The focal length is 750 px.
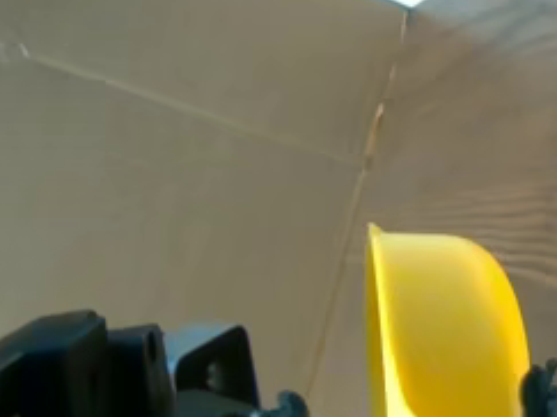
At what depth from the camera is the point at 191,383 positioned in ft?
0.664

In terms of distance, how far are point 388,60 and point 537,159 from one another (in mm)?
416

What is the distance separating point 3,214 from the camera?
0.831m

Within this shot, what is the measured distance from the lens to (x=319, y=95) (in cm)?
91.9

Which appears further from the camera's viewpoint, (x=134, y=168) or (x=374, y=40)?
(x=374, y=40)

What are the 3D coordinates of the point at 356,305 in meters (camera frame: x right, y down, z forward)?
(0.088, 0.108, 0.823)

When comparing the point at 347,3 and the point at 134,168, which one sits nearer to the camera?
the point at 134,168

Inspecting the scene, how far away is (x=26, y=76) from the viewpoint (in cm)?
84.2

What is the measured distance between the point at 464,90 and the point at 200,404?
1.978 ft

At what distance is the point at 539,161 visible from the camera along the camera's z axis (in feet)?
1.818

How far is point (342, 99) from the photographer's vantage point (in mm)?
925

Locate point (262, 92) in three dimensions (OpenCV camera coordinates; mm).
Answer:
(-16, -139, 901)

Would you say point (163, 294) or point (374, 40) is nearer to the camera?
point (163, 294)

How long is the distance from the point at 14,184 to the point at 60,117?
0.279 ft

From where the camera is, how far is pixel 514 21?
661mm

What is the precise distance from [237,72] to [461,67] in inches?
10.98

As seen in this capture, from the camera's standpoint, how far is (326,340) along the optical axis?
0.883 meters

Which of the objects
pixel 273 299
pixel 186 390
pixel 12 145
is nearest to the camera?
pixel 186 390

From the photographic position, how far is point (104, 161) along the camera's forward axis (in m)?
0.854

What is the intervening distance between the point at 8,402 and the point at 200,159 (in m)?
0.747

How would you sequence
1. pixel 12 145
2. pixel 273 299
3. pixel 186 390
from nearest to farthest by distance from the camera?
pixel 186 390 → pixel 12 145 → pixel 273 299

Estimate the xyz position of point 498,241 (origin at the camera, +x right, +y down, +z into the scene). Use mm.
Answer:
(176, 27, 577)

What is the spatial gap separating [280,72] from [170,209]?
0.691 ft
